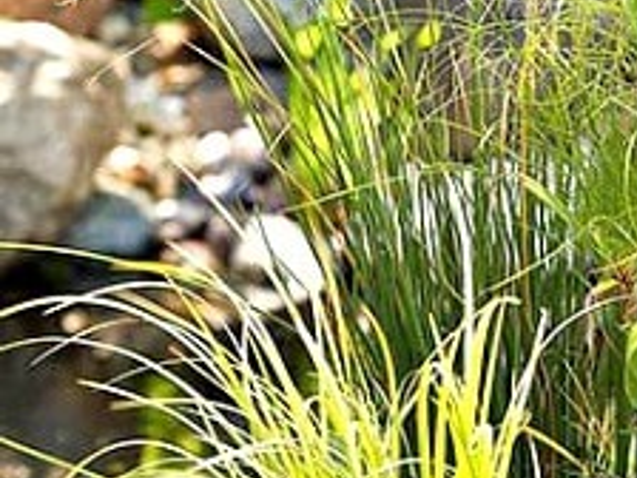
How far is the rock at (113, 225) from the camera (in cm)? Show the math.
Opposite edges: (69, 227), (159, 227)
Actual span ≈ 20.3 cm
Span in pixels = 159 - 69 = 90 px
Focal length ≈ 2880 px
Distance = focal length × actual span / span in pixels = 2880 × 20.3 / 90 = 649.6 cm
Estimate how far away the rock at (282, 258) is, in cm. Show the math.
Opposite edges: (231, 265), (319, 265)
Actual span ≈ 19.6 cm
Span in pixels = 319 - 231 = 88 px
Distance = focal length × actual span / span in pixels = 2880 × 19.6 / 88 = 641.5 cm
